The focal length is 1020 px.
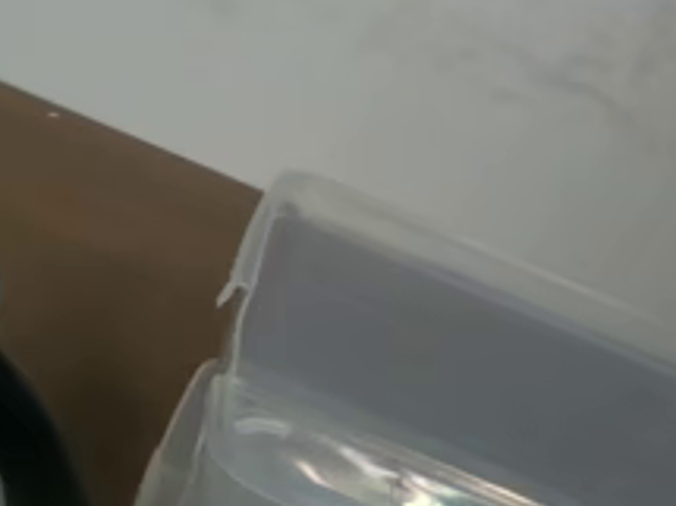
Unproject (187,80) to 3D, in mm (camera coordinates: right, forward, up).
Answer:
(-92, 612, 105)

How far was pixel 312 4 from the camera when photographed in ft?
1.94

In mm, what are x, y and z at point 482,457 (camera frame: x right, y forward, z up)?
(58, 437, -84)

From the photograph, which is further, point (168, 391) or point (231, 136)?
point (231, 136)

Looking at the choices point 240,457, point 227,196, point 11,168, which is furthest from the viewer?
point 227,196

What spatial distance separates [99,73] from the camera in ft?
2.01

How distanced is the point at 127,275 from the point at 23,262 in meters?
0.05

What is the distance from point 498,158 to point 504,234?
49mm

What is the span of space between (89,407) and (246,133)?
27.3 cm

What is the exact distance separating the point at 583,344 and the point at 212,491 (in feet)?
0.50

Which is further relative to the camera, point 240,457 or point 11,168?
point 11,168

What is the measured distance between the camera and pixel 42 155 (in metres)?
0.56

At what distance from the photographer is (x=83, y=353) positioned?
0.42 metres

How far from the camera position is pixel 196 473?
37.6cm

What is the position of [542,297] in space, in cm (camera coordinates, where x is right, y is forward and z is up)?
(7.6, 40.8, -1.7)

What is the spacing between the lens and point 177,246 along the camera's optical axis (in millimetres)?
534

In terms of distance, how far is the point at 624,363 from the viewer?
416 mm

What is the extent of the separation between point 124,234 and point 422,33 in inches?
8.23

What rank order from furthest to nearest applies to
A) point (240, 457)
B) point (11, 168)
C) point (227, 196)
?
point (227, 196)
point (11, 168)
point (240, 457)

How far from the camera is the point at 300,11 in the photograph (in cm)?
59.2

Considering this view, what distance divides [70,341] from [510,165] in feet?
1.02

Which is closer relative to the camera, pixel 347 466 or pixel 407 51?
pixel 347 466

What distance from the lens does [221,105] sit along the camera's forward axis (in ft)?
2.03
